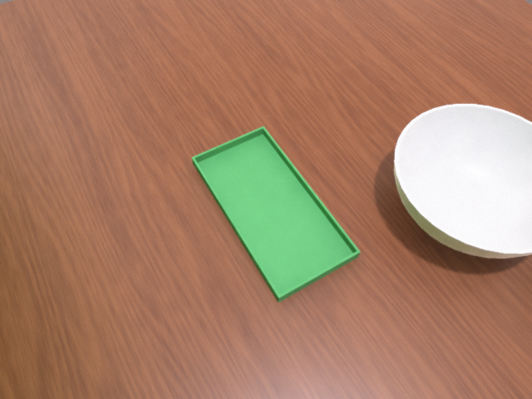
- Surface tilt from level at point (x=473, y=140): 56 degrees
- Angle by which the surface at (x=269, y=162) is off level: 0 degrees
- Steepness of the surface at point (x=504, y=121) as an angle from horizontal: 78 degrees
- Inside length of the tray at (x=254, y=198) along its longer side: 7.1 inches
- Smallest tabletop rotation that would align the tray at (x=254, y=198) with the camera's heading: 31 degrees
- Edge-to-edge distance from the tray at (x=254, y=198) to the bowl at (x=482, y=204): 2.3 inches
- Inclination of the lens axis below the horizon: 57 degrees
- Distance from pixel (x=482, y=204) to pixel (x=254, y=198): 9.4 inches
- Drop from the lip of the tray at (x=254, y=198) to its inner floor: 0.4 inches
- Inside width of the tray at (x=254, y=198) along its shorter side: 3.4 inches
